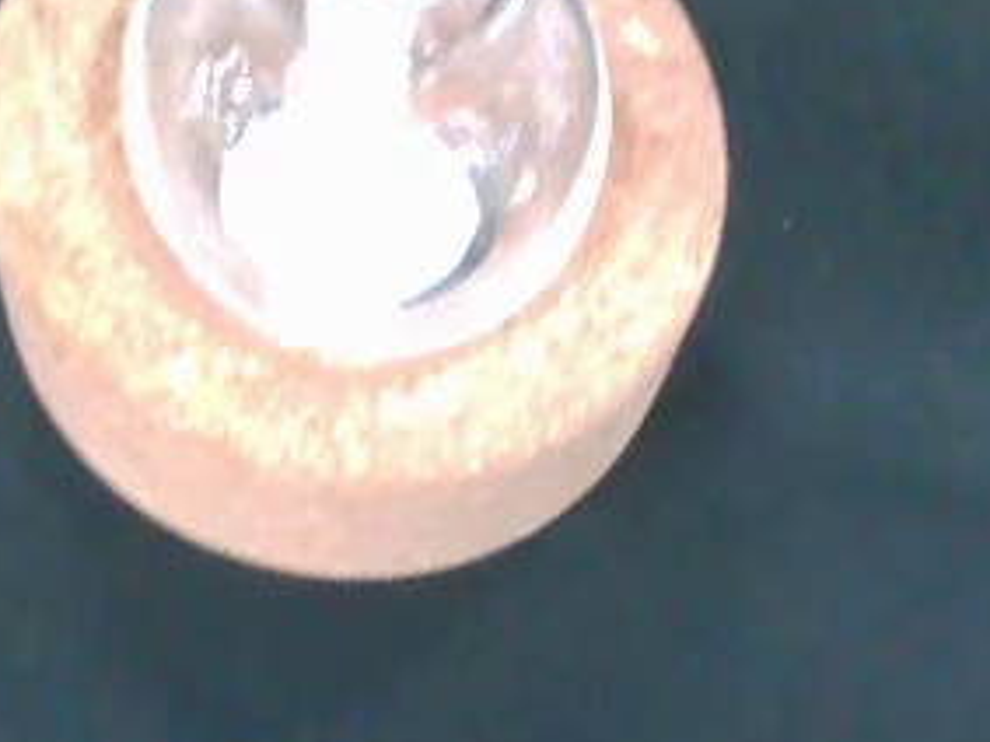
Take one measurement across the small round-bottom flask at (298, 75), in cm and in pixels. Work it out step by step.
Actual size ≈ 5.0 cm
Opposite edges: (124, 75), (606, 75)
Apparent size = 606 - 124 = 482 px
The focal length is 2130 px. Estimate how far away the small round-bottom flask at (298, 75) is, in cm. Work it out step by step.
Distance = focal length * actual size / apparent size = 2130 * 5.0 / 482 = 22.1 cm
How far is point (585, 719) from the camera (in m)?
0.24
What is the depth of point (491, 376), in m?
0.22
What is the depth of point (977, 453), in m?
0.26
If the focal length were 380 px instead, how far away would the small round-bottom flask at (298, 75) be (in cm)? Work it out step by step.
Distance = focal length * actual size / apparent size = 380 * 5.0 / 482 = 3.9 cm
